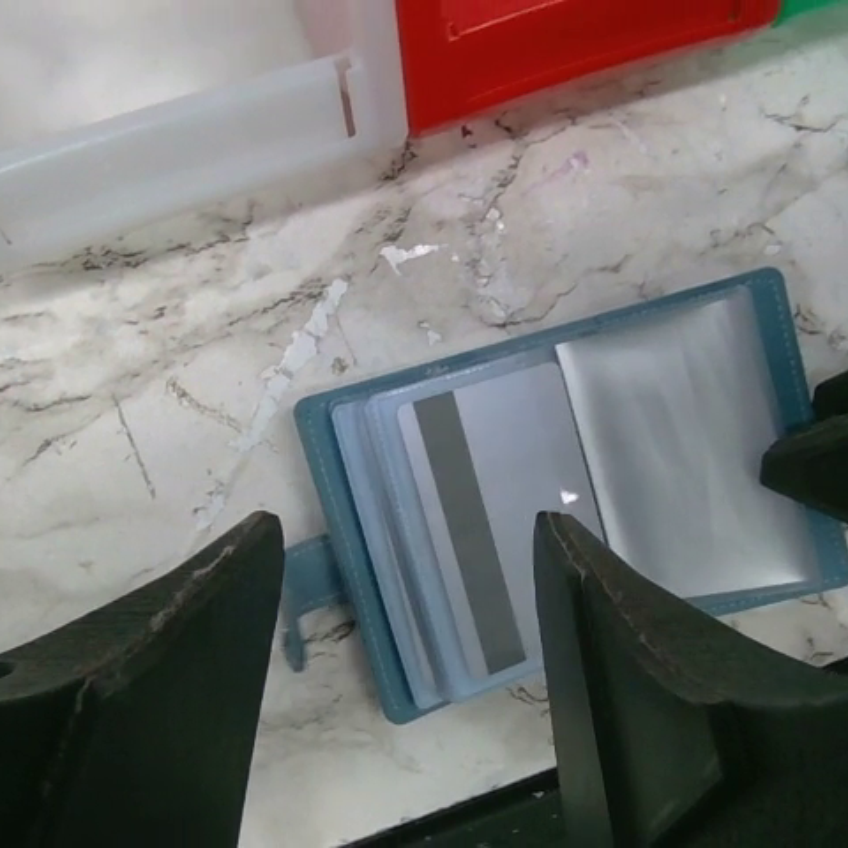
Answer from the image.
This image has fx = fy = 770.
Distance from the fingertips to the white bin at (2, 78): 177 mm.
